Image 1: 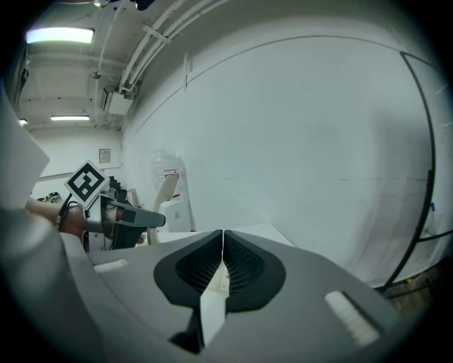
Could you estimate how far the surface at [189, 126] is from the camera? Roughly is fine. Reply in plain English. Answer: The surface at [189, 126] sits 96 centimeters from the camera.
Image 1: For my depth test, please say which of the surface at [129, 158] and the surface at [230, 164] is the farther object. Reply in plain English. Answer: From the camera's viewpoint, the farther of the surface at [129, 158] and the surface at [230, 164] is the surface at [129, 158].
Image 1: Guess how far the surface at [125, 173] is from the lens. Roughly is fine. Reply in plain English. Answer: The distance from the camera to the surface at [125, 173] is 299 centimeters.
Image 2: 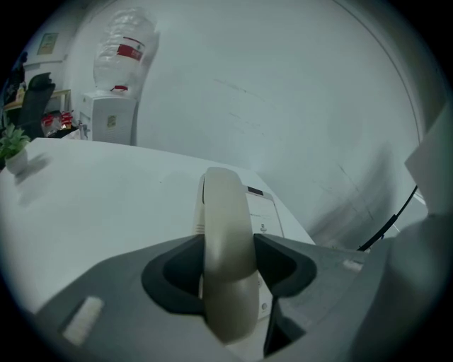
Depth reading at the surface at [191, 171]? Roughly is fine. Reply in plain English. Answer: The distance between the lens and the surface at [191, 171] is 28 centimeters.
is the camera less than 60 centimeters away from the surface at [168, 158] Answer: Yes.
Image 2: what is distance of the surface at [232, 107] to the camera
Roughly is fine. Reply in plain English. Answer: From where the picture was taken, the surface at [232, 107] is about 41 centimeters away.
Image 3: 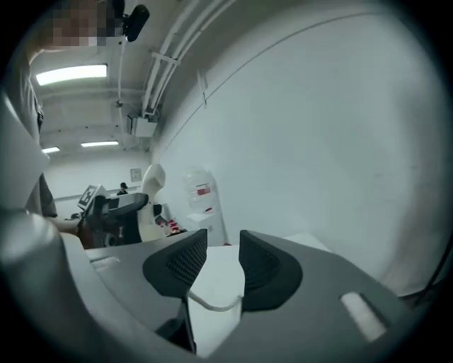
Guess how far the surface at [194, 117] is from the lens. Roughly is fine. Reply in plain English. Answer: Judging by eye, the surface at [194, 117] is 129 centimeters from the camera.
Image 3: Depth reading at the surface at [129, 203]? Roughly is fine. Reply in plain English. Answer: The estimated depth of the surface at [129, 203] from the camera is 15 centimeters.
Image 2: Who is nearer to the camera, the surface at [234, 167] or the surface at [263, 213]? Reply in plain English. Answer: From the camera's viewpoint, the closer of the surface at [234, 167] and the surface at [263, 213] is the surface at [263, 213].
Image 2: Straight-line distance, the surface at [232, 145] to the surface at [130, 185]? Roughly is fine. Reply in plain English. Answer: The distance from the surface at [232, 145] to the surface at [130, 185] is 43 centimeters.
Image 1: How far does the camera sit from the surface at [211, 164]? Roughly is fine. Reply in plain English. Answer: The distance between the lens and the surface at [211, 164] is 87 centimeters.
